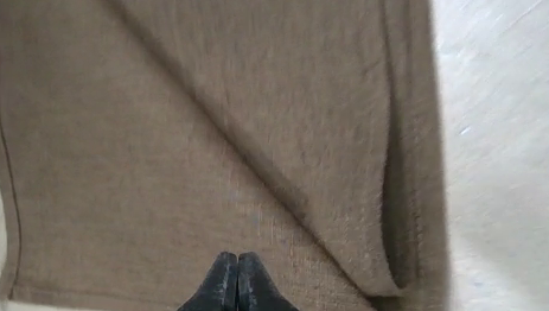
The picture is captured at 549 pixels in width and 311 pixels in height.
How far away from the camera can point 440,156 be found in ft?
0.63

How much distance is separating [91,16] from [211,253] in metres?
0.14

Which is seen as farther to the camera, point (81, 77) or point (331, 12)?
point (81, 77)

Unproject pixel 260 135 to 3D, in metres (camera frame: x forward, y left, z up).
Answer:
(0.225, 0.006, 0.008)

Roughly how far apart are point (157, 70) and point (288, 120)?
77 millimetres

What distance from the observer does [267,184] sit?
0.22 m

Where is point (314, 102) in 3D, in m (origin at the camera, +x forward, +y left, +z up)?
(0.213, -0.016, 0.021)

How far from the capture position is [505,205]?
182mm

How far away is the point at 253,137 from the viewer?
227 millimetres

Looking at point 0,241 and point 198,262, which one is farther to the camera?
point 0,241

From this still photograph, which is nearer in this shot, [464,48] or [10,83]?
[464,48]

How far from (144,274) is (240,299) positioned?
183 millimetres

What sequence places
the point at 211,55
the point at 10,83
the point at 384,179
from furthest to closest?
1. the point at 10,83
2. the point at 211,55
3. the point at 384,179

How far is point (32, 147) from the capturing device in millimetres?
315

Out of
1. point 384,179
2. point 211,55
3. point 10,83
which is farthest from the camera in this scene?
point 10,83

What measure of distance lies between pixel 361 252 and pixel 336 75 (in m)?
0.07

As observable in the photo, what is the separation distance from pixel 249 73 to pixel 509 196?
0.377 feet

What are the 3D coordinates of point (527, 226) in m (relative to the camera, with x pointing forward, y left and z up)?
(0.178, -0.086, -0.024)

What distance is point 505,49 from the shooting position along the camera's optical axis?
0.18 metres

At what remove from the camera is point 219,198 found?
0.763ft

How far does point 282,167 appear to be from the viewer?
0.22 meters

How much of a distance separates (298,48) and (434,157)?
7.1 cm

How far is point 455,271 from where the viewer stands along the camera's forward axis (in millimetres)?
190
